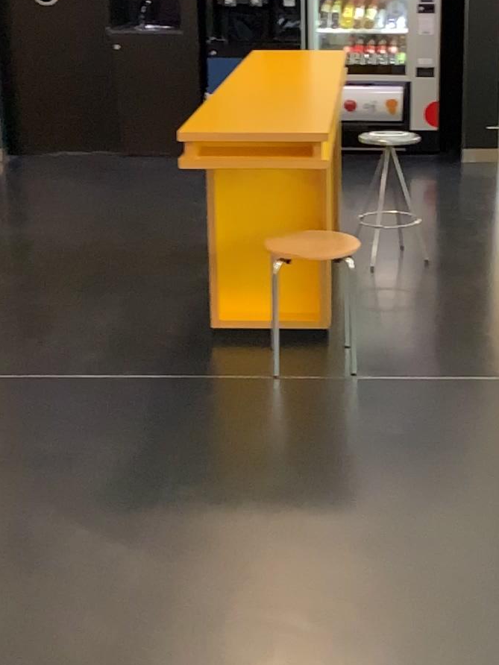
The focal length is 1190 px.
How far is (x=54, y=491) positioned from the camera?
3.48 meters

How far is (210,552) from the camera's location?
10.3 feet

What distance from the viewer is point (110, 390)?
4171mm

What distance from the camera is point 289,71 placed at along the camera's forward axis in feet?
13.4

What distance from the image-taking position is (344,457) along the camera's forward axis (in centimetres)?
365

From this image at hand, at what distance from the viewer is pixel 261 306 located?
4.66 m

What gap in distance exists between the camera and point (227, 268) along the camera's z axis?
15.2ft

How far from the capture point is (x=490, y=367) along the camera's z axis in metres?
4.29
